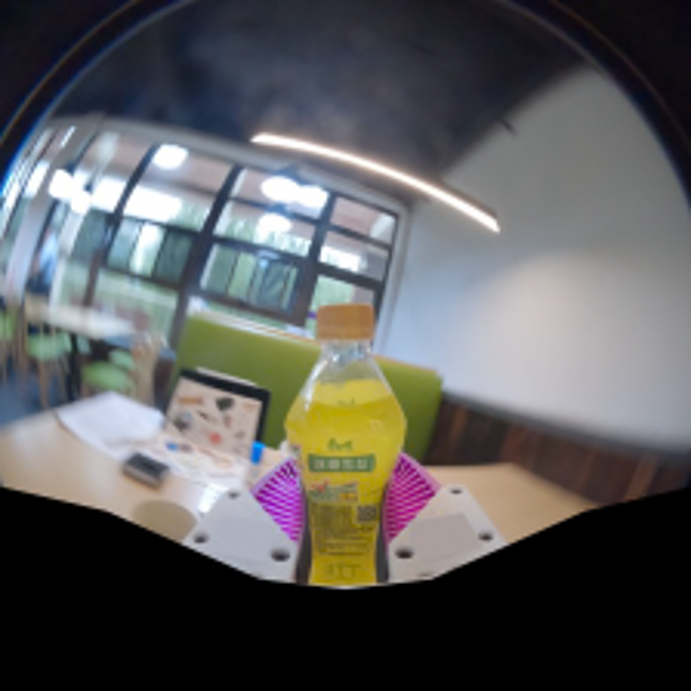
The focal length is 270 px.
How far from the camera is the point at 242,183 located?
2.189 m

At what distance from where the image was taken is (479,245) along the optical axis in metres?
1.307

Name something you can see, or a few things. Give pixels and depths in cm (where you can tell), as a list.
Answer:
- clear plastic bottle (343, 442)
- light wooden table (78, 464)
- green sofa (248, 356): 115.6 cm
- white box (217, 405): 56.5 cm

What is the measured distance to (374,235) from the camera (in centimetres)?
260.8

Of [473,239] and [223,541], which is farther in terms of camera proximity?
[473,239]

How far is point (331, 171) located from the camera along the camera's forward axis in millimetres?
2213

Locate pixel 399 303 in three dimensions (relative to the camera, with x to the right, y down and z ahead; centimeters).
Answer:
(44.5, -34.2, 225.2)

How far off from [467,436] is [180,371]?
1189 millimetres

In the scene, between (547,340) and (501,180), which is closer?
(547,340)

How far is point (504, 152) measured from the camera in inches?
41.73

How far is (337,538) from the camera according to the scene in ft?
0.327

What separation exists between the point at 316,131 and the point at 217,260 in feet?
5.032

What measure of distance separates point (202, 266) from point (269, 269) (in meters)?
0.660

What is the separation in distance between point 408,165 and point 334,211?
34.94 inches

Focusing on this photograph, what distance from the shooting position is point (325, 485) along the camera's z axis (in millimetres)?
94

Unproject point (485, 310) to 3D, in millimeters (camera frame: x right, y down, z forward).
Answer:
(688, -169, 1207)

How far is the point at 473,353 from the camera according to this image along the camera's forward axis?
1.241 m

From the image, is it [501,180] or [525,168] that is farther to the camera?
[501,180]
